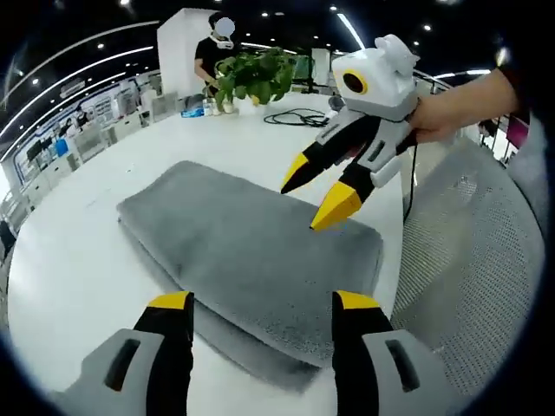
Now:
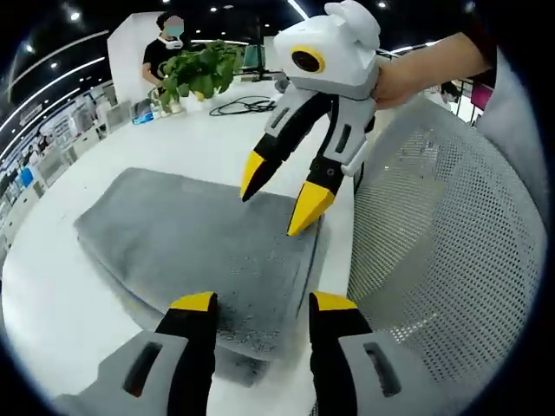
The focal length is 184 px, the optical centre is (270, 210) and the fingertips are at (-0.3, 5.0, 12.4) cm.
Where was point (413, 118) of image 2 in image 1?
[459, 158]
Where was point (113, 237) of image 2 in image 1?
[163, 226]
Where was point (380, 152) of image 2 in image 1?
[429, 188]
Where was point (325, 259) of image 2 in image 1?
[379, 276]
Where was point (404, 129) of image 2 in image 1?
[451, 169]
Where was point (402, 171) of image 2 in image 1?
[443, 204]
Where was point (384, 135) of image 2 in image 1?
[434, 172]
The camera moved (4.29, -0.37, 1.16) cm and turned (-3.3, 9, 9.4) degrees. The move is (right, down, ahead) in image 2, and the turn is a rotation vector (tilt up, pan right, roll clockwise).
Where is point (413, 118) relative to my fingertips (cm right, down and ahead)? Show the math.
Match in image 1: (459, 158)
Lens distortion: too large to triangulate
Depth by eye ≈ 16.8 cm
Right of the camera ≈ 19.5 cm
Down from the camera ≈ -12.5 cm
Offset = (right, down, depth) - fingertips = (19.5, -12.5, 16.8) - (-0.3, 5.0, 12.4) = (19.8, -17.5, 4.4) cm
Between the fingers? no
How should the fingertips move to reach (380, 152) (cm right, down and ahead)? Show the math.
Match in image 1: (429, 188)
Lens distortion: too large to triangulate
Depth by eye ≈ 23.0 cm
Right of the camera ≈ 16.5 cm
Down from the camera ≈ -8.6 cm
Offset = (right, down, depth) - fingertips = (16.5, -8.6, 23.0) - (-0.3, 5.0, 12.4) = (16.8, -13.6, 10.6) cm
Between the fingers? no
